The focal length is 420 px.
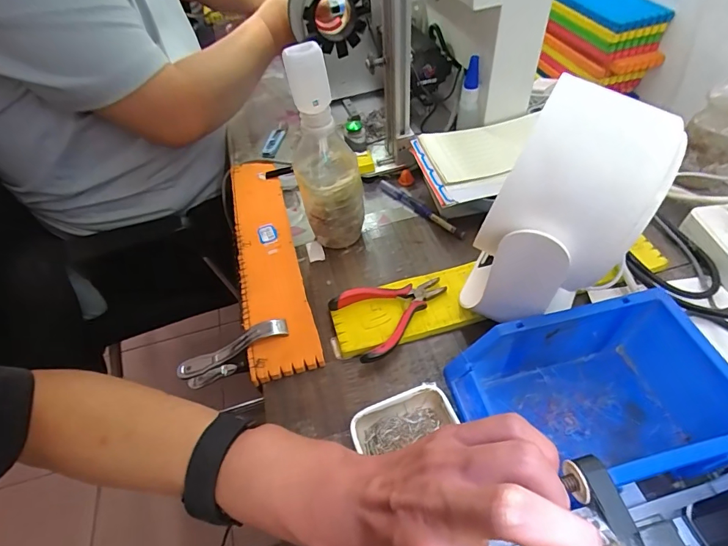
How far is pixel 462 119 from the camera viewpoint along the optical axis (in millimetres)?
566

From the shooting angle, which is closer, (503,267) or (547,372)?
(503,267)

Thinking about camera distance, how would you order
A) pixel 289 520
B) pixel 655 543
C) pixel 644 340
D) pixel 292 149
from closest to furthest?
1. pixel 655 543
2. pixel 289 520
3. pixel 644 340
4. pixel 292 149

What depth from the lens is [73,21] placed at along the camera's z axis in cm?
44.5

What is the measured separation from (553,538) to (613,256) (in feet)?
0.684

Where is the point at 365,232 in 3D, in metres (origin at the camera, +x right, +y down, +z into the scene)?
(0.002, -0.049, 0.517)

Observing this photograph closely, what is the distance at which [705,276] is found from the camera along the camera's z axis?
0.427 metres

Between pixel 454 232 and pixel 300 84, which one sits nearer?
pixel 300 84

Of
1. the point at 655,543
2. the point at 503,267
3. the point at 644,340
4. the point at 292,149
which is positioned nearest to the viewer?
the point at 655,543

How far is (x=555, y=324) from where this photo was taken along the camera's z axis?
0.324 meters

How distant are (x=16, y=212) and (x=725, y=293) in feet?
2.932

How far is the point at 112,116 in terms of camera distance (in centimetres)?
52.8

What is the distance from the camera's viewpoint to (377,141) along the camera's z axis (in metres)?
0.609

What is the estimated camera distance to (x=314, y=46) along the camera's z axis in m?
0.339

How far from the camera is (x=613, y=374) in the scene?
0.372m

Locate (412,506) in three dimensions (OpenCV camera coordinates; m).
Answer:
(0.021, 0.101, 0.182)

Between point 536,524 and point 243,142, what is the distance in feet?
2.229

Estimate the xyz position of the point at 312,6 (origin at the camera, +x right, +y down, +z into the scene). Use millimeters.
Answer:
(-72, -372, 585)

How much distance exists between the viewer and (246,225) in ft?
1.726

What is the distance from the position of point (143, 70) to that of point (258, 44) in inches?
8.95

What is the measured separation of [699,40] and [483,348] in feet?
1.628

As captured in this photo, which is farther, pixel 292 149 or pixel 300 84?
pixel 292 149

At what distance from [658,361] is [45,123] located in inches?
28.33
